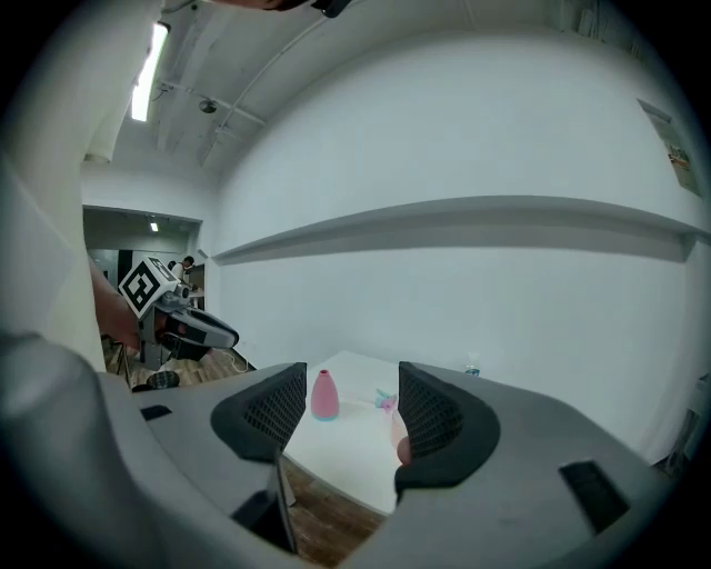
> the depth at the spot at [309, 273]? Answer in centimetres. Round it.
That's 122 centimetres.
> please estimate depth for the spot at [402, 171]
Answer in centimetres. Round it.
Roughly 67 centimetres.
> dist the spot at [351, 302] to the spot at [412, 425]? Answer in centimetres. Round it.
94 centimetres
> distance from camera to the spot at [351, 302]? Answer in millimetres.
About 1006 millimetres from the camera.
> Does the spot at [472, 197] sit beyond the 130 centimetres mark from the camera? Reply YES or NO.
NO.
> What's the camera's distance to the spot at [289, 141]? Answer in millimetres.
I'd estimate 1175 millimetres.
